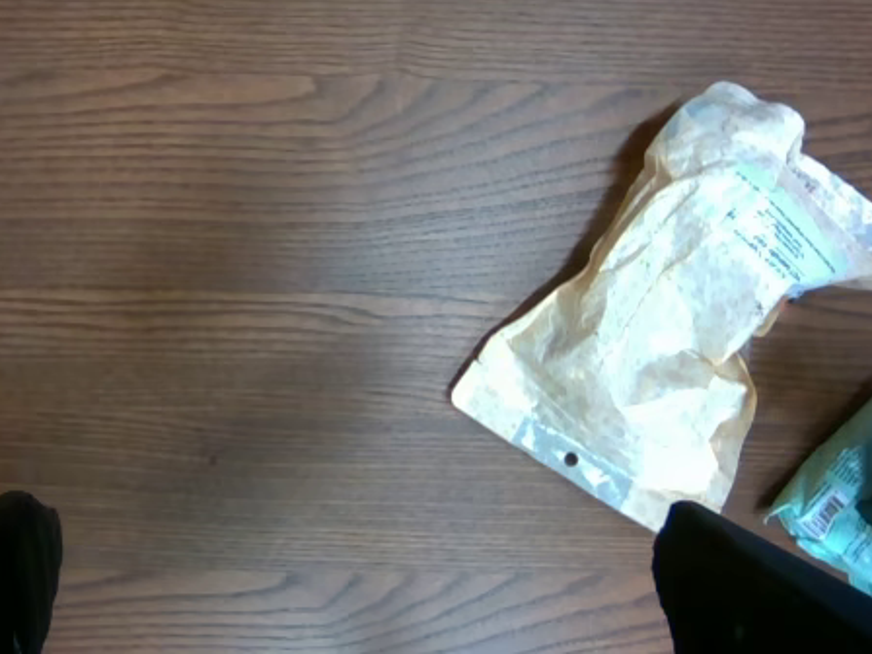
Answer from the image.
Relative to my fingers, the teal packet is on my right.
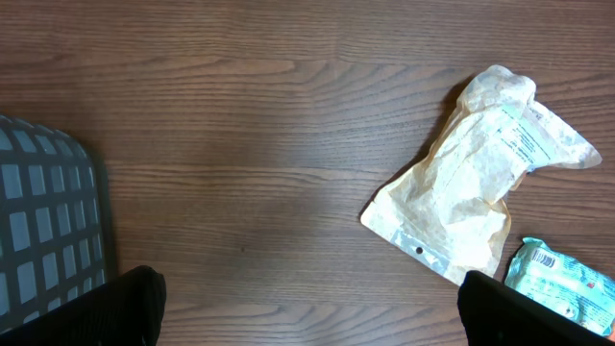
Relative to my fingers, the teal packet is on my right.
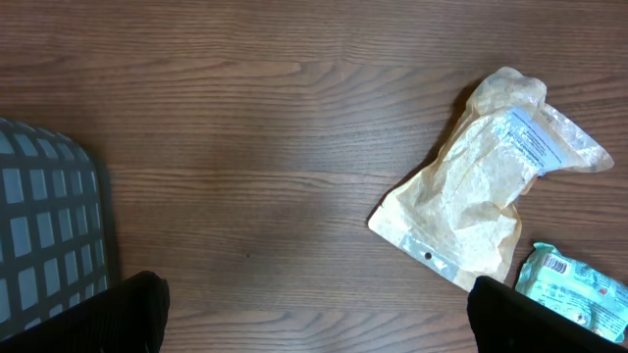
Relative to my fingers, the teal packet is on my right.
